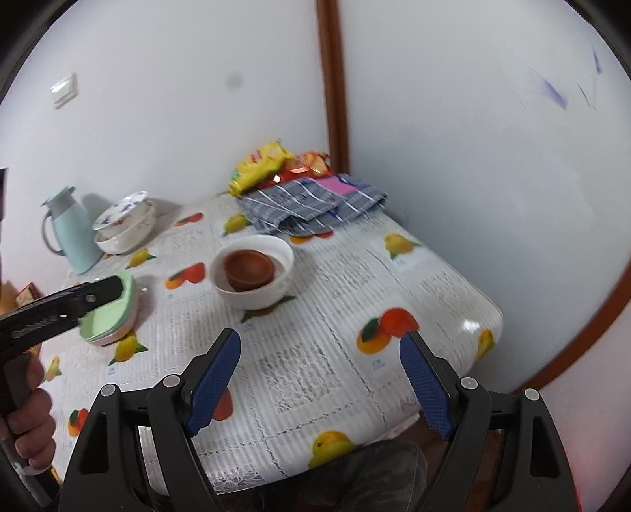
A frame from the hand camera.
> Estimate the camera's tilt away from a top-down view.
50 deg
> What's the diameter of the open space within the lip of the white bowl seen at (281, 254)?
114 mm
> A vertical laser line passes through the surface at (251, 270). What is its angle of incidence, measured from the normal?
20 deg
